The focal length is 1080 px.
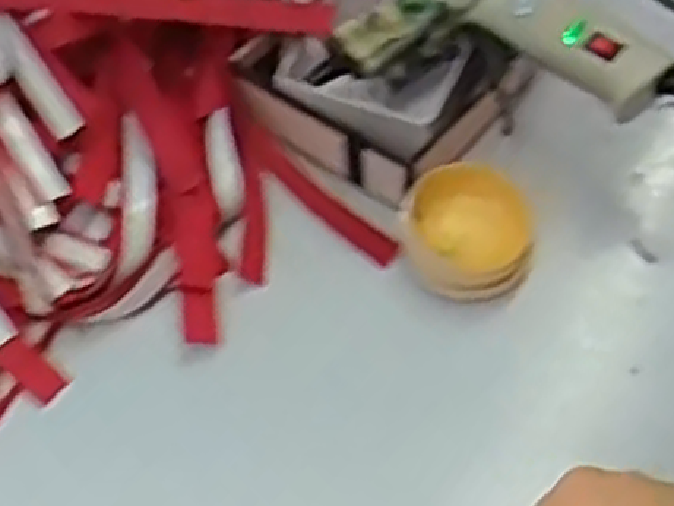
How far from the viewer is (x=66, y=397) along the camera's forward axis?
43.6 centimetres

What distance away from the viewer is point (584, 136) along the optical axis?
0.501 meters

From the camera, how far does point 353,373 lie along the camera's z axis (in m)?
0.437

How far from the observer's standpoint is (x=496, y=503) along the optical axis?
0.406 m

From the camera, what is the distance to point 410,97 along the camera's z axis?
0.504 meters

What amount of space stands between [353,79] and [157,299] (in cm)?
13.1

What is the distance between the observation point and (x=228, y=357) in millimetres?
441

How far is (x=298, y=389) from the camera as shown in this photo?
433 mm

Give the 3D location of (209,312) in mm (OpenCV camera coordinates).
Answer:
(-52, 25, 446)

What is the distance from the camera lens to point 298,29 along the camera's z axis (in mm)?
487

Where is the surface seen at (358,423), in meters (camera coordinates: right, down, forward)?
(0.009, 0.067, 0.425)

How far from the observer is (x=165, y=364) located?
1.438 feet

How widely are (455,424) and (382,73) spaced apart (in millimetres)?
158

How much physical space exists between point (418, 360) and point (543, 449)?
0.201 ft

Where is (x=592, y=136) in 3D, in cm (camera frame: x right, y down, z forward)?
(12.0, -5.4, 50.0)

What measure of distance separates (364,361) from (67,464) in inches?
4.81

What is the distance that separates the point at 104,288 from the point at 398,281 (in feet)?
0.400
